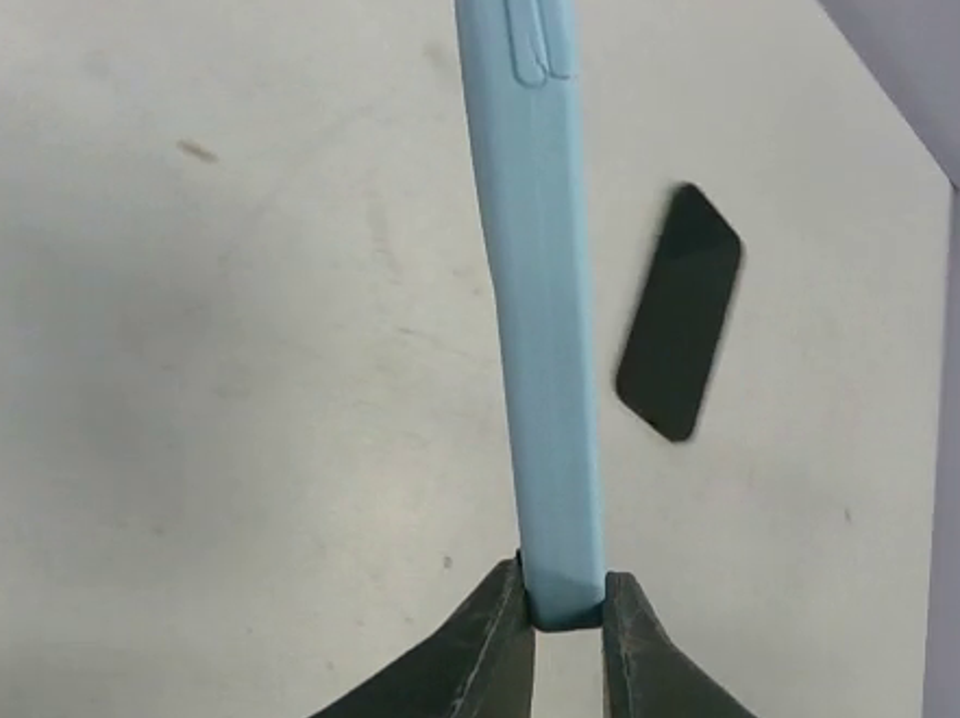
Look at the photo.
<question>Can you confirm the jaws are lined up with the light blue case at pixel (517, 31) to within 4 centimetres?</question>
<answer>No</answer>
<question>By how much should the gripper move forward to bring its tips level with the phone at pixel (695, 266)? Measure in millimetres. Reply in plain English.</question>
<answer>Ignoring sideways offset, the phone at pixel (695, 266) is ahead of the fingertips along the gripper's pointing direction by 346 millimetres.</answer>
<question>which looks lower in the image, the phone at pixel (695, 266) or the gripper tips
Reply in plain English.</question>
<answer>The gripper tips are lower in the image.</answer>
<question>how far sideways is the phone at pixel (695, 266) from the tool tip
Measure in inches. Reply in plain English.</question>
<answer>The left-right offset of the phone at pixel (695, 266) with respect to the end effector is 2.3 inches right.</answer>
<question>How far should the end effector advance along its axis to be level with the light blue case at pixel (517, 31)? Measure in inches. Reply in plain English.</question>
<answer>Along the gripper's pointing direction, the light blue case at pixel (517, 31) lies ahead of the fingertips by 0.9 inches.</answer>
